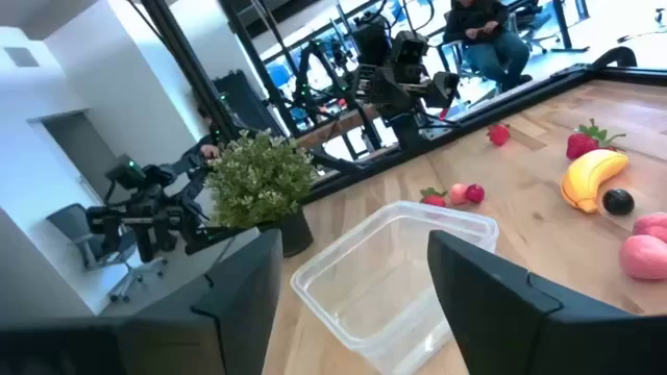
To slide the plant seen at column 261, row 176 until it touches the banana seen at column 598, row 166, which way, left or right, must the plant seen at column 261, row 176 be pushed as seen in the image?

Right

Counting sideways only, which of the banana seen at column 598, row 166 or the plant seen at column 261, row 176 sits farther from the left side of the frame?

The banana

